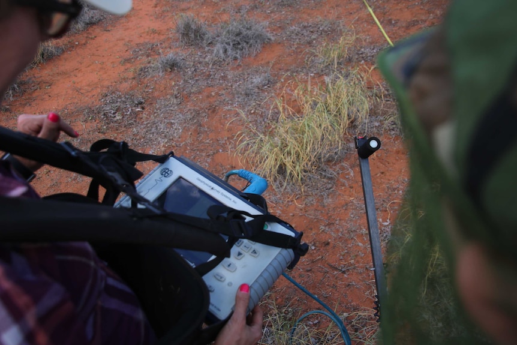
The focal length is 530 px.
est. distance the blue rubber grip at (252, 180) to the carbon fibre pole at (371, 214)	0.5 m
